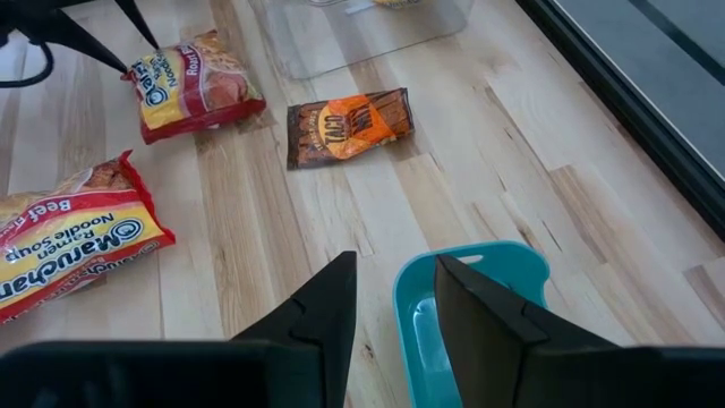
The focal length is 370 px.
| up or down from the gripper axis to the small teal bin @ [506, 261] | down |
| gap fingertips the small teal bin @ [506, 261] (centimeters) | 17.3 |
